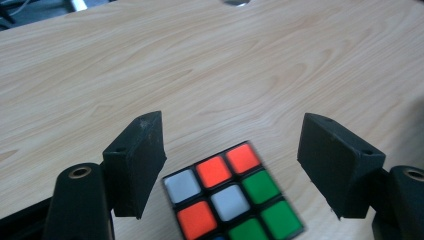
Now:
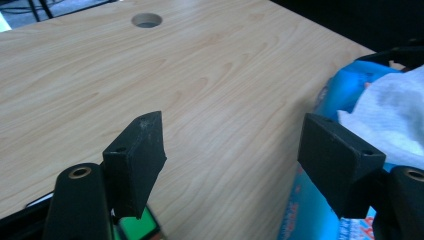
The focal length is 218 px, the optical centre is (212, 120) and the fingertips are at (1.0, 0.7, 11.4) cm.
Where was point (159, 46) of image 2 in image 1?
[250, 26]
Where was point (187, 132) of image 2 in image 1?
[288, 121]
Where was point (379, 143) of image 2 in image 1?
out of view
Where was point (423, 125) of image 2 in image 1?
out of view
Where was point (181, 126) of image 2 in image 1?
[281, 114]
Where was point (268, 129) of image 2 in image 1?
[381, 129]
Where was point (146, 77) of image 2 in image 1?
[239, 57]
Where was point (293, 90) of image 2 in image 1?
[409, 86]
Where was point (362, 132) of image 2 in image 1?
out of view
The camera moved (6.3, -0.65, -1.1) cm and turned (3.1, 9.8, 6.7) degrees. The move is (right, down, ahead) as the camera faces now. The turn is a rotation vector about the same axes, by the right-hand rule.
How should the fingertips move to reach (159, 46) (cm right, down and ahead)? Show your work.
Same point in image 1: (250, 26)
Lens distortion: small
Corrected for the turn = (250, 26) rotated by (-3.1, -9.8, -6.7) degrees = (202, 39)
Disparity in x = 202 - 159 = 43 px
Pixels from centre = 202 - 212 = -10 px
Depth = (focal length × move right - pixels from centre × move ahead) / disparity = (218 × 6.3 - (-10) × (-1.1)) / 43 = (1373.4 - 11) / 43 = 1362.4 / 43 = 31.7 cm
Right of the camera = (x - centre x) × depth / focal length = (159 - 212) × 31.7 / 218 = -7.7 cm
Down from the camera = (y - centre y) × depth / focal length = (46 - 120) × 31.7 / 218 = -10.8 cm
From the fingertips = (right, down, depth) - fingertips = (-7.7, -10.8, 31.7) - (1.0, 0.7, 11.4) = (-8.7, -11.5, 20.3) cm
Between the fingers? no
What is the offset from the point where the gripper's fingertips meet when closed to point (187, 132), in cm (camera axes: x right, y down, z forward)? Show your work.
Same point in image 1: (288, 121)
Lens distortion: small
Corrected for the turn = (288, 121) rotated by (-3.1, -9.8, -6.7) degrees = (249, 126)
Disparity in x = 249 - 187 = 62 px
Pixels from centre = 249 - 212 = 37 px
Depth = (focal length × move right - pixels from centre × move ahead) / disparity = (218 × 6.3 - 37 × (-1.1)) / 62 = (1373.4 - (-40.7)) / 62 = 1414.1 / 62 = 22.8 cm
Right of the camera = (x - centre x) × depth / focal length = (187 - 212) × 22.8 / 218 = -2.6 cm
Down from the camera = (y - centre y) × depth / focal length = (132 - 120) × 22.8 / 218 = 1.3 cm
From the fingertips = (right, down, depth) - fingertips = (-2.6, 1.3, 22.8) - (1.0, 0.7, 11.4) = (-3.6, 0.6, 11.4) cm
Between the fingers? no
